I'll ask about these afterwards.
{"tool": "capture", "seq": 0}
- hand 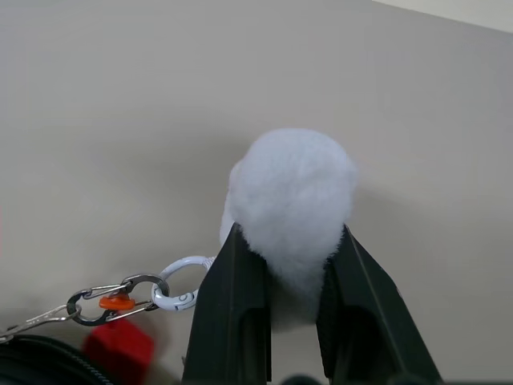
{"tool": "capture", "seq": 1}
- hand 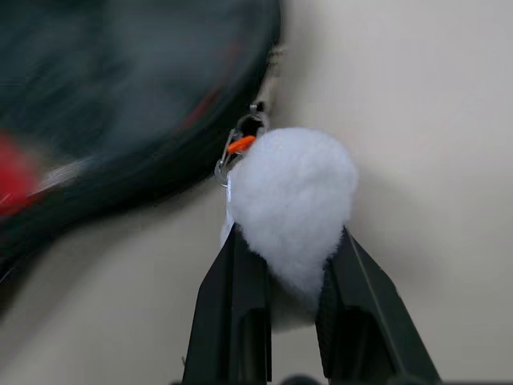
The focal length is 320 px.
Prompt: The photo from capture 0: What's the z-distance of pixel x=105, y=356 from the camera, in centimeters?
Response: 12.5

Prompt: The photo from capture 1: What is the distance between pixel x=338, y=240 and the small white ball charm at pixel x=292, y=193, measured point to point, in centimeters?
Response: 1.5

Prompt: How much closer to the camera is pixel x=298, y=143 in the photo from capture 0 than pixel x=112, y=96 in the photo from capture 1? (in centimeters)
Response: 7.2

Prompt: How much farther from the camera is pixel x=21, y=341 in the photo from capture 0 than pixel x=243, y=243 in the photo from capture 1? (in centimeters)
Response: 5.0

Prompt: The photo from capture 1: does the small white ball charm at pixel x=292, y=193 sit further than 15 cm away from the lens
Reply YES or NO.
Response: NO.

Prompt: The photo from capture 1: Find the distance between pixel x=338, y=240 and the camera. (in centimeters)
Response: 6.9

